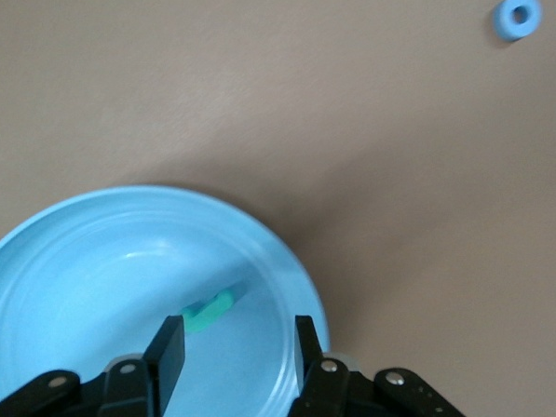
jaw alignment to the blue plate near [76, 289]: 9.2 cm to the left / 0.8 cm up
